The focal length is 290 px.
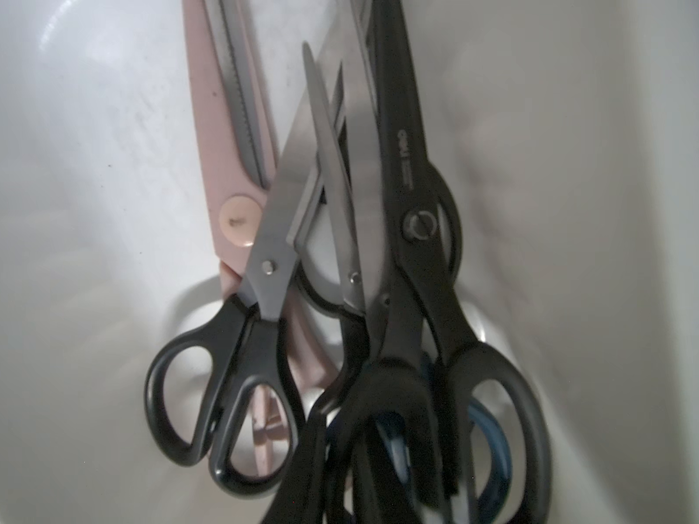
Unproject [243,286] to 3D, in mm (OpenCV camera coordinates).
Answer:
(-38, 8, 104)

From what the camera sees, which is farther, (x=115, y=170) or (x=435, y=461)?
(x=115, y=170)

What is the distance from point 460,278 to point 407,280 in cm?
3.2

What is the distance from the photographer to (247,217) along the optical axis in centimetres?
10.0

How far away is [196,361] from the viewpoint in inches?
5.30

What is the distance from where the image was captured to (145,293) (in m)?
0.127

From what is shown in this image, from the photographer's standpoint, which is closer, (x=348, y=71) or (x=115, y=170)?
(x=348, y=71)

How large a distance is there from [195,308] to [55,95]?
0.091 metres

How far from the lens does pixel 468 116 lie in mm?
91

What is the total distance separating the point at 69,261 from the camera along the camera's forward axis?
0.107 metres

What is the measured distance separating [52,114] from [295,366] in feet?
0.423

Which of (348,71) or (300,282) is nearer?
(348,71)

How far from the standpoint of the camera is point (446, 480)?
0.082 m

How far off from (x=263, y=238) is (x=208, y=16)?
0.068 m

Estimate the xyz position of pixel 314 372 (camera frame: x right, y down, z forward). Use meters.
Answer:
(-0.014, 0.040, 0.115)

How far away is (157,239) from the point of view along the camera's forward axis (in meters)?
0.119

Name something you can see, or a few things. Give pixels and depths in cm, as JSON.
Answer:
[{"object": "pale pink scissors", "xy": [223, 149], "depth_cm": 9.6}, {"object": "black scissors", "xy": [416, 217], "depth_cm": 8.2}]

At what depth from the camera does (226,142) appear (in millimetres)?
96
